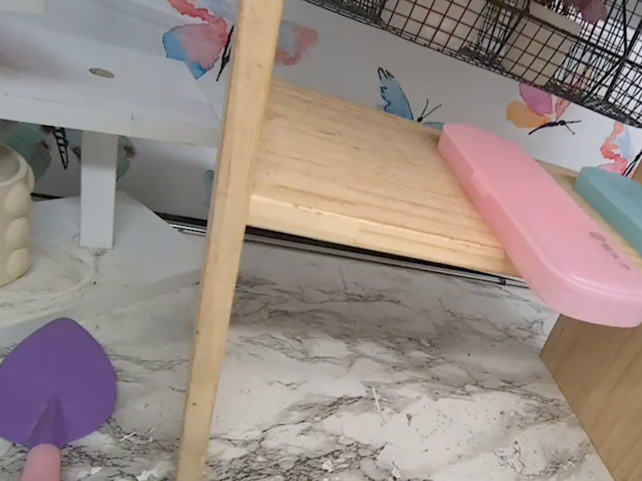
Range to pixel (x=394, y=380)?
Options: 494 mm | 142 mm | 265 mm
Answer: 494 mm
Range to pixel (x=575, y=108)?
Options: 665 mm | 393 mm
Answer: 665 mm
Range to pixel (x=338, y=391)?
Options: 686 mm | 467 mm
Answer: 467 mm
Range to pixel (x=189, y=249)?
Options: 2509 mm | 1206 mm | 580 mm
Answer: 580 mm
Range to pixel (x=482, y=396)?
Options: 313 mm | 197 mm | 791 mm | 498 mm
Answer: 498 mm
